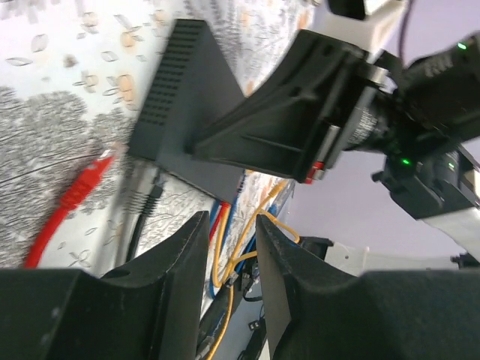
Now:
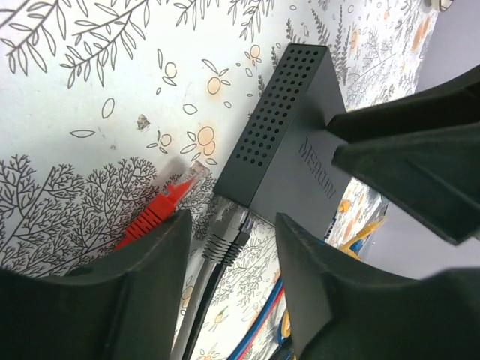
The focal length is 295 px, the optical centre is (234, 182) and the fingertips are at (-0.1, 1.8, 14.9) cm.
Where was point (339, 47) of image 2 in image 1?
[231, 24]
